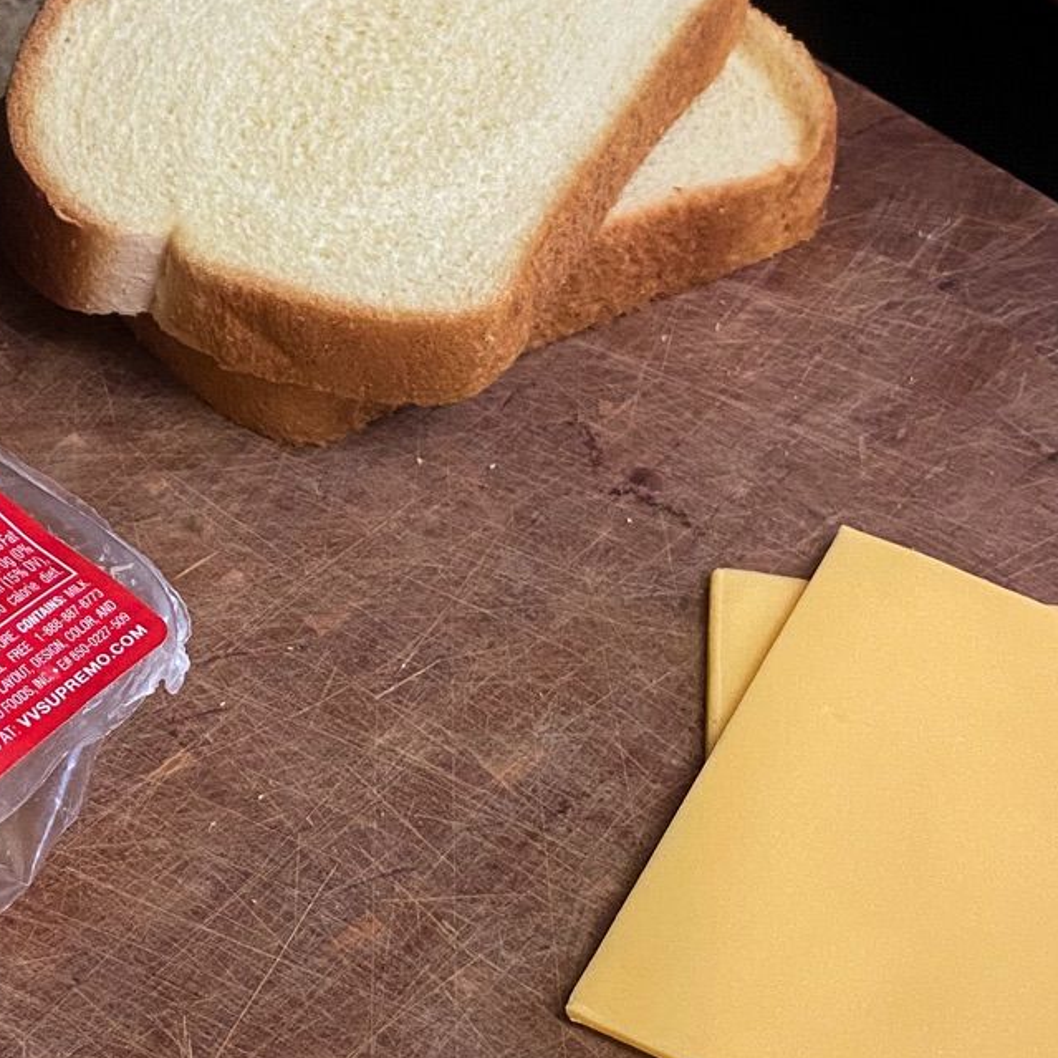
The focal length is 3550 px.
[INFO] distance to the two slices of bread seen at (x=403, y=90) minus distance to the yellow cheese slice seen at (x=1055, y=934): 7 cm.
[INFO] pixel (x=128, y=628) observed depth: 43 cm.
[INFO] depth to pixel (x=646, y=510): 47 cm.
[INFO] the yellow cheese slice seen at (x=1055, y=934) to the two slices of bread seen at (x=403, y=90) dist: 15 cm.
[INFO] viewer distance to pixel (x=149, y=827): 43 cm.
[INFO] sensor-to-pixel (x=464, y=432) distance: 48 cm.
